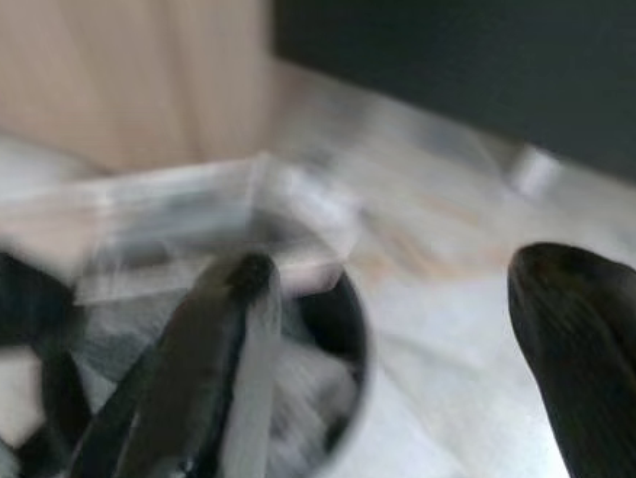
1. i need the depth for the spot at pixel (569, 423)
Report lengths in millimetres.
Approx. 79 mm.
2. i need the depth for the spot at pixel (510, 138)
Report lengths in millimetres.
Approx. 743 mm.
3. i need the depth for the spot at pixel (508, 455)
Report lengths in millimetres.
Approx. 740 mm.
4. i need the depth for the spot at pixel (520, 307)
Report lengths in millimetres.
Approx. 93 mm.
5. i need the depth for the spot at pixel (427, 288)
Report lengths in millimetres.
Approx. 821 mm.
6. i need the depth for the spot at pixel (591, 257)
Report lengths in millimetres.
Approx. 80 mm.
